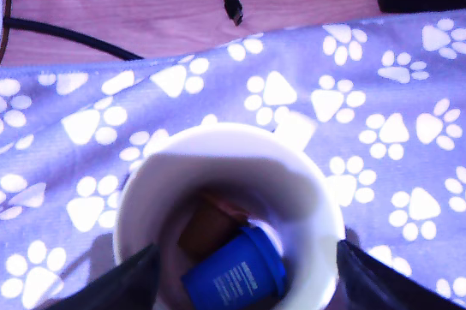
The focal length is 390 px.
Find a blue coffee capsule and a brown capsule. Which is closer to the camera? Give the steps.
Blue coffee capsule: pixel (235, 285), depth ≈ 16.6 cm
Brown capsule: pixel (207, 229), depth ≈ 19.1 cm
Comparison: 16.6 < 19.1
Closer to the camera: blue coffee capsule
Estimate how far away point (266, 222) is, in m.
0.210
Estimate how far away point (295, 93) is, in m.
0.242
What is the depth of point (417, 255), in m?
0.220
